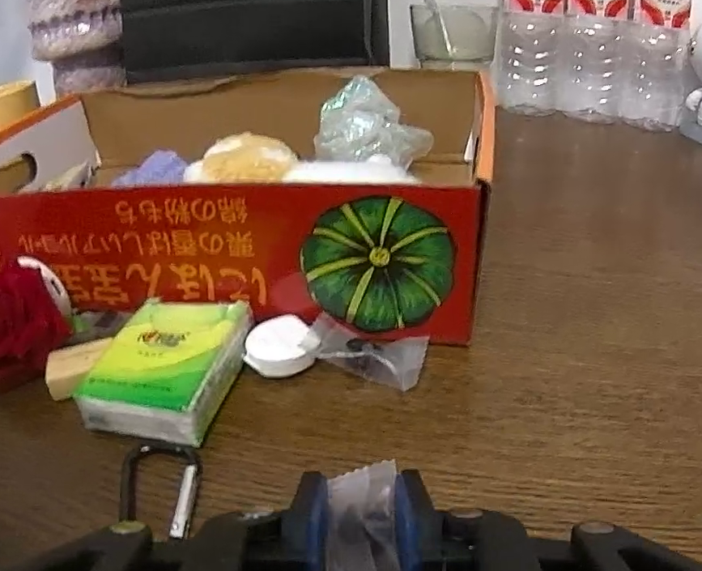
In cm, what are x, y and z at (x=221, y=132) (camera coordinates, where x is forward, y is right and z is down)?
(45.5, -10.1, -12.1)

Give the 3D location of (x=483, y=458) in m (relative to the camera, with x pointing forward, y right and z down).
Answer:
(0.192, 0.044, 0.057)

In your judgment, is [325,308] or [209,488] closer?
[209,488]

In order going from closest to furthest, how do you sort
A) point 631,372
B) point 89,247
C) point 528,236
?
1. point 631,372
2. point 89,247
3. point 528,236

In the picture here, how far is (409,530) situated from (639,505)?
0.365 ft

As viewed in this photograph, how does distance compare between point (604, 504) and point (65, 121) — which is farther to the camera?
point (65, 121)

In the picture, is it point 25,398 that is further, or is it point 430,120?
point 430,120

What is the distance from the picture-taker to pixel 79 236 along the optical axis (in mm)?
248

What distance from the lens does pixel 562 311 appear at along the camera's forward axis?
0.266 meters

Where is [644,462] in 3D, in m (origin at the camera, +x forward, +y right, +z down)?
(0.184, 0.101, 0.059)

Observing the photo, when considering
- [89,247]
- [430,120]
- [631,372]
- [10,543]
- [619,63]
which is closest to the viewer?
[10,543]

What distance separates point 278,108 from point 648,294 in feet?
0.957

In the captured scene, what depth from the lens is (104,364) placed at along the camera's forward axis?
8.37 inches

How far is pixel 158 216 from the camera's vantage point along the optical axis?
0.773 ft

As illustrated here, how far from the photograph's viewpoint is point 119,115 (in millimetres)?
461

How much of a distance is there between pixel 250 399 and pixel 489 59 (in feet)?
1.485

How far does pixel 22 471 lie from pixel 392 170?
214mm

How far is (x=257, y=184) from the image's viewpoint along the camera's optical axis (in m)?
0.220

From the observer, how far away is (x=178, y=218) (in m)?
0.234

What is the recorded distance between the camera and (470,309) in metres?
0.234

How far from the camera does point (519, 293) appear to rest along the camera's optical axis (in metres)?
0.280

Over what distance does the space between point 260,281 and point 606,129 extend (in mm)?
435

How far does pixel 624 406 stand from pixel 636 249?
14.3 cm
